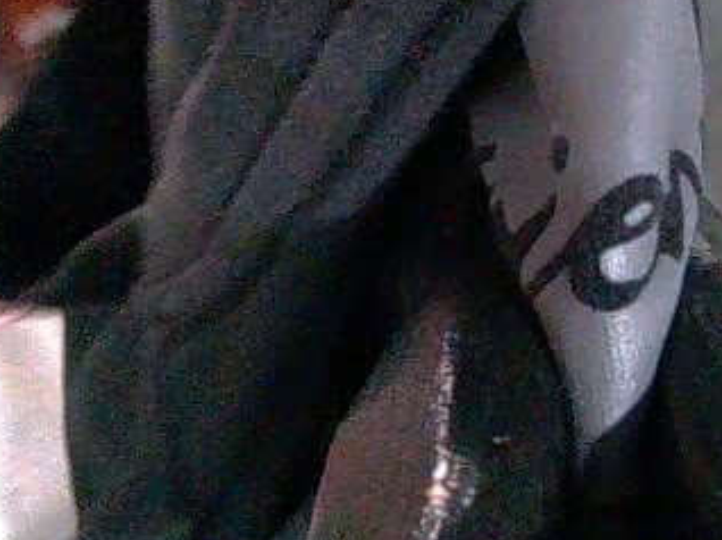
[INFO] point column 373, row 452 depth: 6.4 cm
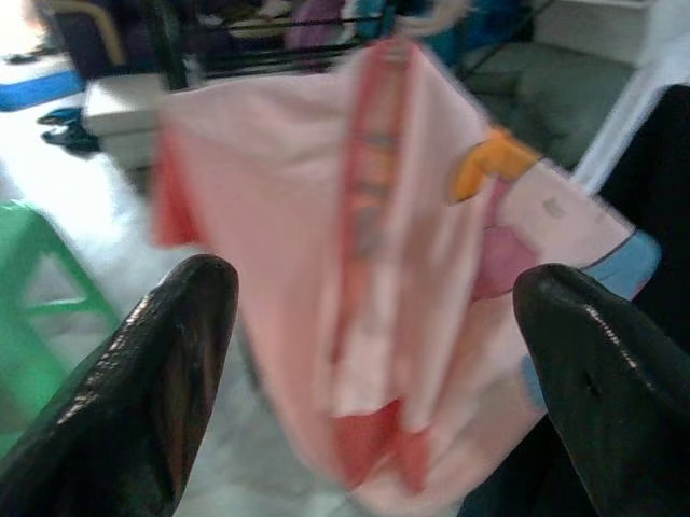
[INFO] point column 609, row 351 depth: 6.9 cm
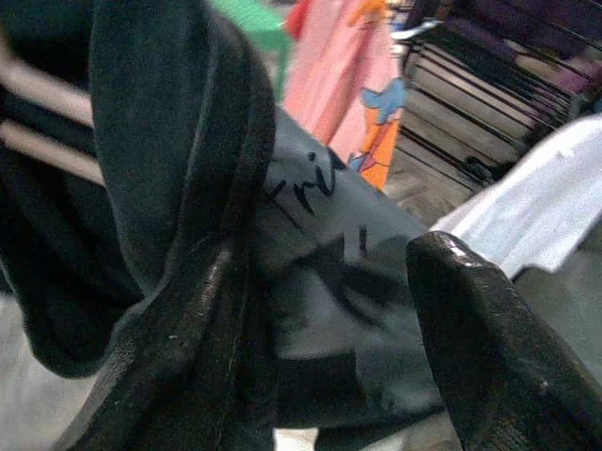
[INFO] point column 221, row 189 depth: 9.2 cm
